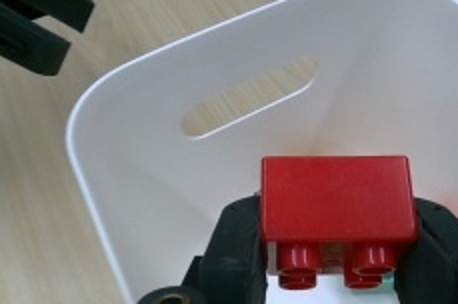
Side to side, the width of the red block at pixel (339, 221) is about 0.031 m.
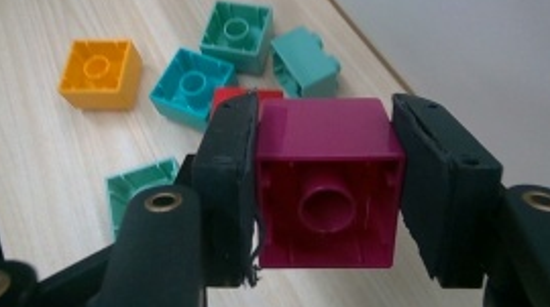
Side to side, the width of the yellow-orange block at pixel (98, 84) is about 0.037 m.
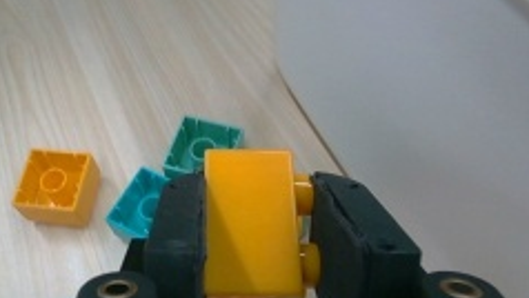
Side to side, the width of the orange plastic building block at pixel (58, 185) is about 0.036 m.
